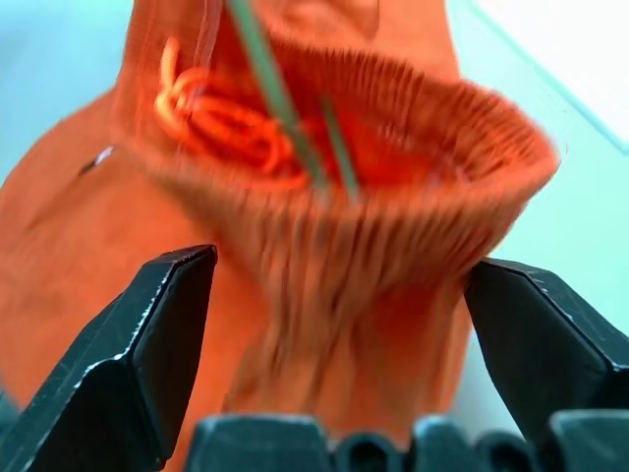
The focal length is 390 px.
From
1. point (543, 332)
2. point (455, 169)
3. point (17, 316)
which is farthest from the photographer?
point (17, 316)

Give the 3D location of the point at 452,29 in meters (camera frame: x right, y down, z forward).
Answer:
(0.101, -0.146, 0.272)

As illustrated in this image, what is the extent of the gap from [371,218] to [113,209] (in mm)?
191

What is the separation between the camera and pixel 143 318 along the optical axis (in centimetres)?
6.3

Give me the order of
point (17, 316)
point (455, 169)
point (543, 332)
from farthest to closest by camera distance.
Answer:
point (17, 316) → point (455, 169) → point (543, 332)

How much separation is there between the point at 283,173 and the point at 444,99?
5.2 cm

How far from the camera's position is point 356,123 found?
0.12m

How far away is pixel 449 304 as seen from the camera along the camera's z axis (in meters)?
0.10

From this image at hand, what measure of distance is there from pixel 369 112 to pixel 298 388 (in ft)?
0.27

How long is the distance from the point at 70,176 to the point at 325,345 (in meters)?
0.21

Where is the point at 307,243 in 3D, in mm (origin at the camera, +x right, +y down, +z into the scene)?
(0, 1, 71)

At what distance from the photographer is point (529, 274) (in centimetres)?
7.6

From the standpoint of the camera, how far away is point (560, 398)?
0.07 m

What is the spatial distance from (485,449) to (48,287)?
8.24 inches

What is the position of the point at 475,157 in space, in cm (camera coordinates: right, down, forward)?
(4.2, -2.0, 9.8)

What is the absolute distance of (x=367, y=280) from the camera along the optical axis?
0.08 metres

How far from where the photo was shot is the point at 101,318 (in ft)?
0.21

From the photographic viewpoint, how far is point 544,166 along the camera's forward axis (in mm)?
81

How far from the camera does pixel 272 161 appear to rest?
125 mm

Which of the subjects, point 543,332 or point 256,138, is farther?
point 256,138

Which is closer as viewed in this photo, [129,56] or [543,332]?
[543,332]

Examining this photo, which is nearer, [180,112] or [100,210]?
[180,112]

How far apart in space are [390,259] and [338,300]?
0.048 ft
